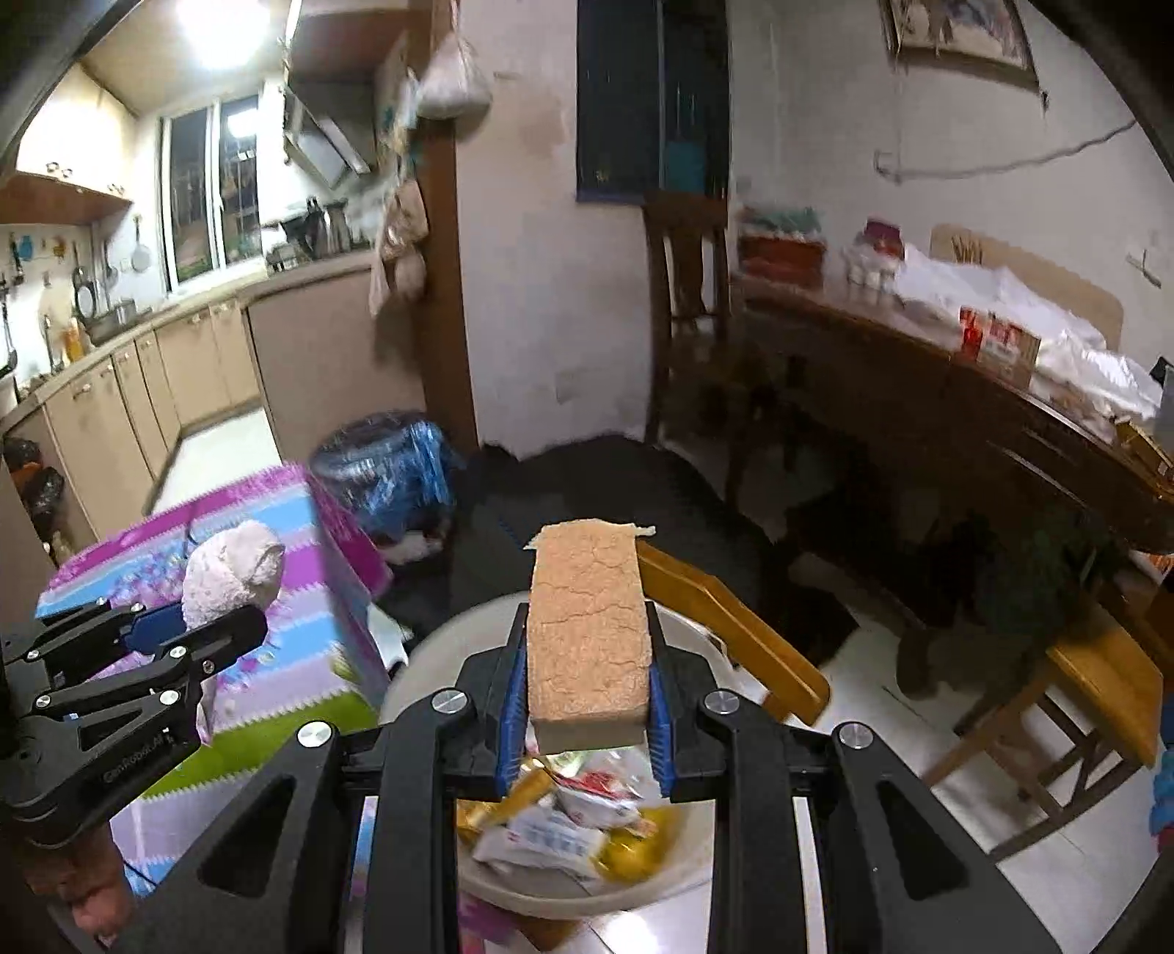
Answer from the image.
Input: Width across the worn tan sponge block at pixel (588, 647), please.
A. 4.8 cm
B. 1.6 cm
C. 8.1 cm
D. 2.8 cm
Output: D
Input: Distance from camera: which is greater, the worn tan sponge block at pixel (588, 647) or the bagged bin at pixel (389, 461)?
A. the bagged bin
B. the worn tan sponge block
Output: A
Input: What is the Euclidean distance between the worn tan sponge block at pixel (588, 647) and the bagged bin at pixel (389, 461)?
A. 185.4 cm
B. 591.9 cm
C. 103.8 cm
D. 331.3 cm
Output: C
